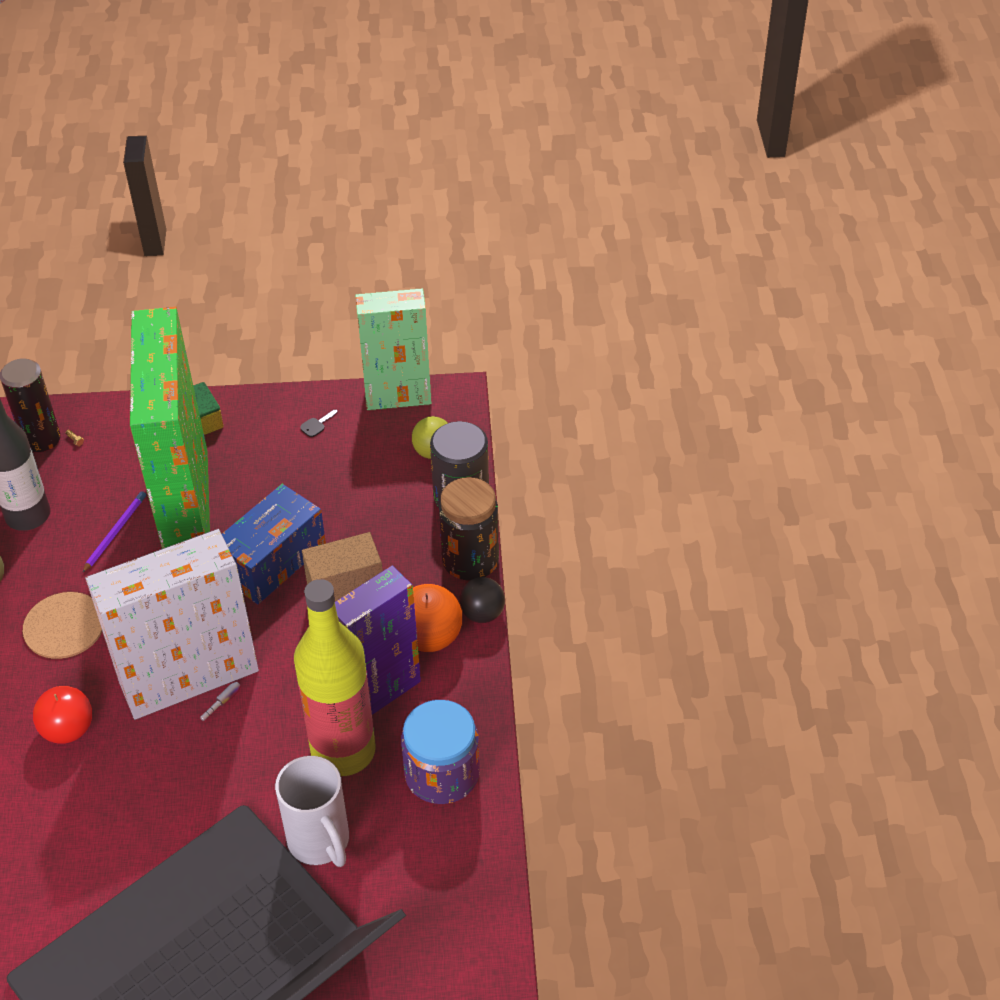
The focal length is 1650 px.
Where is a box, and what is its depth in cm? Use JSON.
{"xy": [394, 348], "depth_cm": 220.8}
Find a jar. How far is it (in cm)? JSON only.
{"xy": [469, 528], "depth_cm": 200.9}
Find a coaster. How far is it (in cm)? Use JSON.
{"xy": [62, 625], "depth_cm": 204.7}
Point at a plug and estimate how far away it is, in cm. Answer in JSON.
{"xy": [222, 699], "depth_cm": 196.2}
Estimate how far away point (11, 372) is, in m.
2.156
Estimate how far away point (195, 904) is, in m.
1.788
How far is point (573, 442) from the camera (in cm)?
344.5
